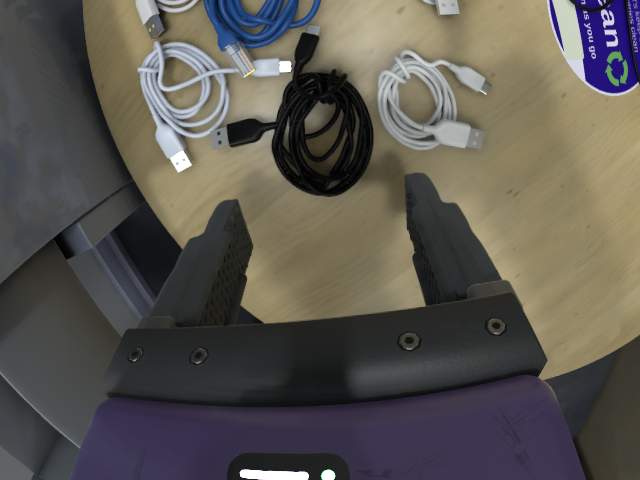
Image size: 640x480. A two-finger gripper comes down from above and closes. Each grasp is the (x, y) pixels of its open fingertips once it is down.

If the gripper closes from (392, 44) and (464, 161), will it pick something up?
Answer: Yes

